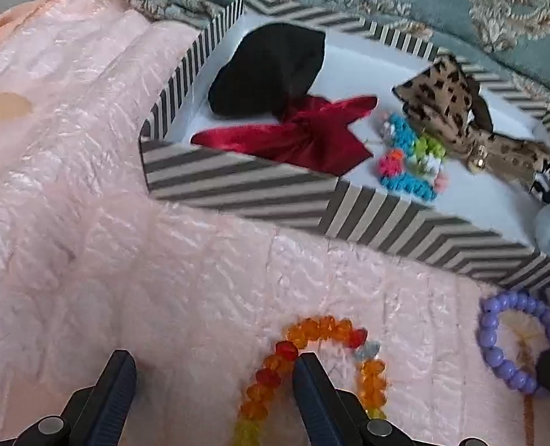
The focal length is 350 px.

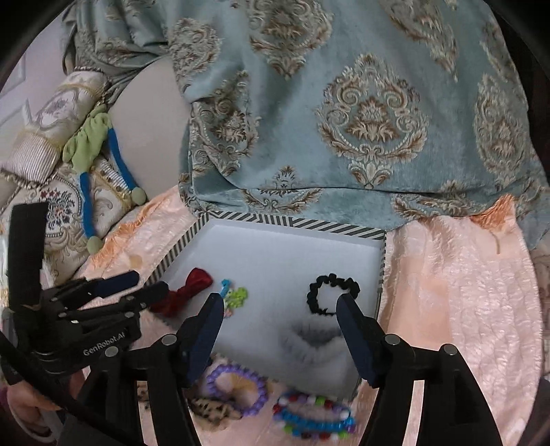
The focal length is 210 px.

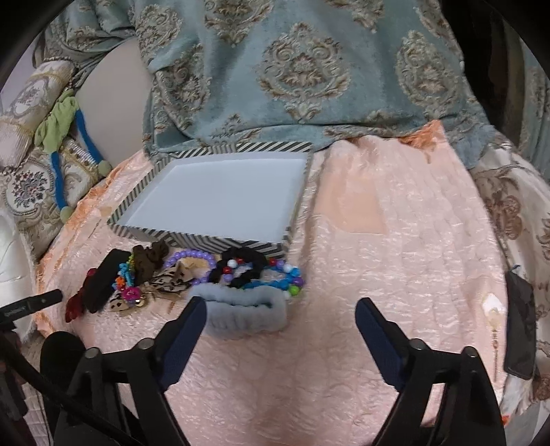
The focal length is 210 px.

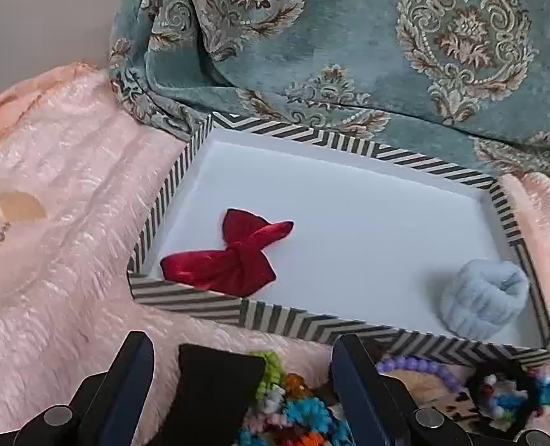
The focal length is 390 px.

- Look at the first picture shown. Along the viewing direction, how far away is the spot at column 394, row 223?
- Maybe 0.138 m.
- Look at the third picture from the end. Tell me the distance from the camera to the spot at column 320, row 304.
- 0.251 m or so.
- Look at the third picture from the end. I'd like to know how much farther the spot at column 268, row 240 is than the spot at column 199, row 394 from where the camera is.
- The spot at column 268, row 240 is farther by 0.164 m.
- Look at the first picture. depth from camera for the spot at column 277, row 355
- It's about 0.118 m away.
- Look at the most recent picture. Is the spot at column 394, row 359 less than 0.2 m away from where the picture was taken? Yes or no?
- No.
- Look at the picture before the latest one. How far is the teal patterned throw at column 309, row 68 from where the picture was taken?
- About 0.340 m from the camera.
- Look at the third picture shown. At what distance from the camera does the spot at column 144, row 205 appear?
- I'd say 0.359 m.
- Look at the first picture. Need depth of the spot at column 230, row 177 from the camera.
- It's roughly 0.134 m from the lens.
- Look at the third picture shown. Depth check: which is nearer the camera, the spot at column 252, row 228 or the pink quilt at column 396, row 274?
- Looks like the pink quilt at column 396, row 274.
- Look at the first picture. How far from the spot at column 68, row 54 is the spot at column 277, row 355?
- It comes to 0.300 m.
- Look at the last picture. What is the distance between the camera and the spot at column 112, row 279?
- 0.268 m.
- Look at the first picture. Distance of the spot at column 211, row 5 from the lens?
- Roughly 0.305 m.
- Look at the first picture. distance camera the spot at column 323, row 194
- 0.134 m from the camera.
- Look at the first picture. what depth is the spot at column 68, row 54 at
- Somewhere near 0.246 m.
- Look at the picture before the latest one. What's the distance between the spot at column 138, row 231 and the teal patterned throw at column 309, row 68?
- The distance is about 0.460 m.
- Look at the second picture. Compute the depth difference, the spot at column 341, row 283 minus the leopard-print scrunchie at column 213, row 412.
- It's 0.118 m farther away.
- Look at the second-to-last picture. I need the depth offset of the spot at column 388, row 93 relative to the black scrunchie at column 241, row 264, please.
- 0.094 m.
